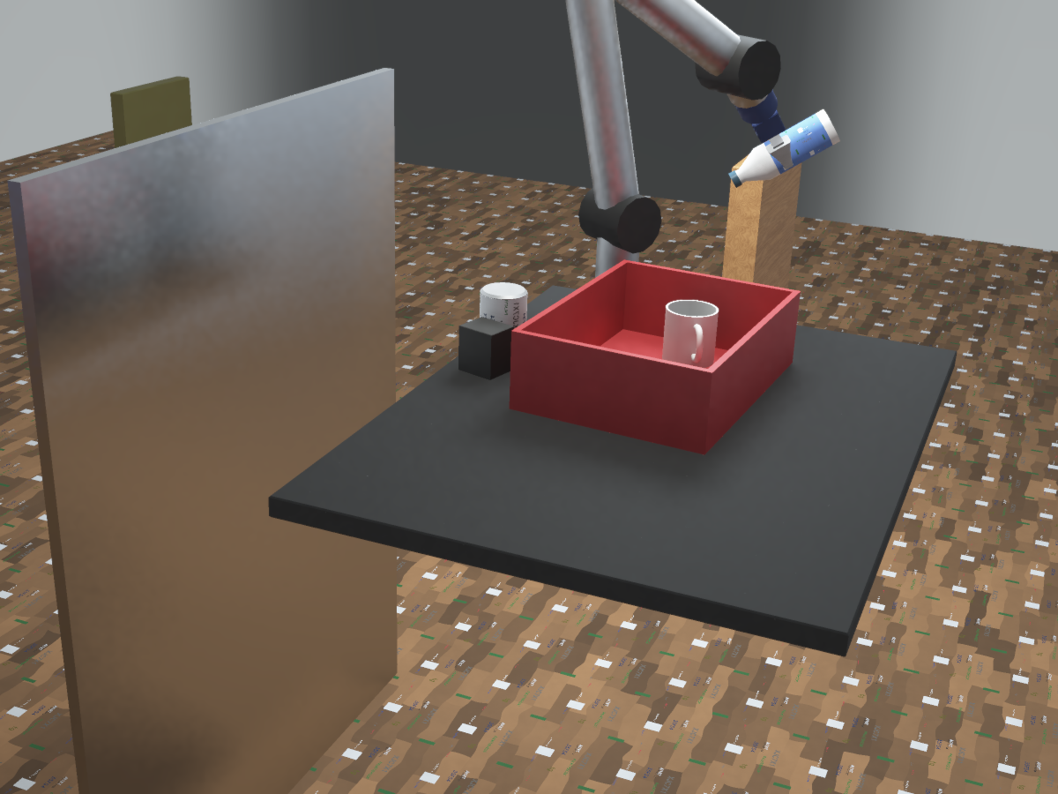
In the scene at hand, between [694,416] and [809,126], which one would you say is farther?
[809,126]

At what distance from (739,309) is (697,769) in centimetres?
103.4

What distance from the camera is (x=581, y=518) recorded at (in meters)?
1.684

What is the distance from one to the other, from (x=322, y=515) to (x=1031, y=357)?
386.8cm

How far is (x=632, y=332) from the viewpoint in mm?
2292

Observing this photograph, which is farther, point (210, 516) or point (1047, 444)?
point (1047, 444)

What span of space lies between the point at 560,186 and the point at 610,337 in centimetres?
485.4

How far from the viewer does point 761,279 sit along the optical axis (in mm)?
3485

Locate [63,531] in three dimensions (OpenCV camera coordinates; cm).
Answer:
(-63.4, 18.3, 187.1)

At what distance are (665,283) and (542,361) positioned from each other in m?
0.391

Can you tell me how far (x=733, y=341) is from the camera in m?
2.218

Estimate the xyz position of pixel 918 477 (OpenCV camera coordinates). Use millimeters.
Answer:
(1133, 235, 4002)

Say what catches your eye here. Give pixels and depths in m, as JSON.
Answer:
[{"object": "mug", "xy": [690, 333], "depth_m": 2.123}]

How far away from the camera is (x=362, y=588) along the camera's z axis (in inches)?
109.17

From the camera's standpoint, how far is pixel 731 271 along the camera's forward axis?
3.410m

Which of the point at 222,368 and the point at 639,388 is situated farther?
the point at 222,368

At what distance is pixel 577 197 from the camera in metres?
6.831

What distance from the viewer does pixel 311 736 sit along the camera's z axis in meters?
2.679
